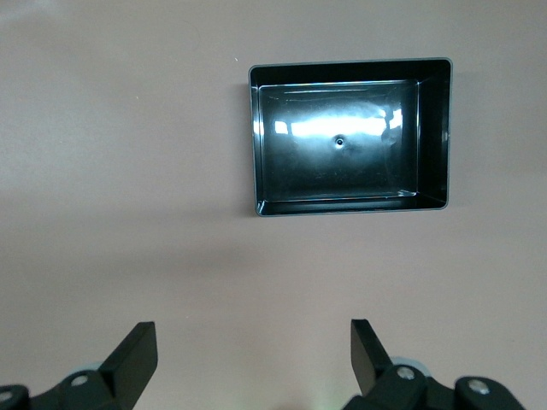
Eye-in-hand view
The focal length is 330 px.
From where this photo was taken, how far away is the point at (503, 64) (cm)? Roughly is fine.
60 cm
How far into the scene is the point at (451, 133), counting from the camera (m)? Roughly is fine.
0.62 m
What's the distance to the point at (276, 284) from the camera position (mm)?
675 mm
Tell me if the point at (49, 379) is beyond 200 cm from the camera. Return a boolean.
false
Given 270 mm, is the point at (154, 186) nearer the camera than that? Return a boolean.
false
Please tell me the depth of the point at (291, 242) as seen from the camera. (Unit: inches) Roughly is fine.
26 in
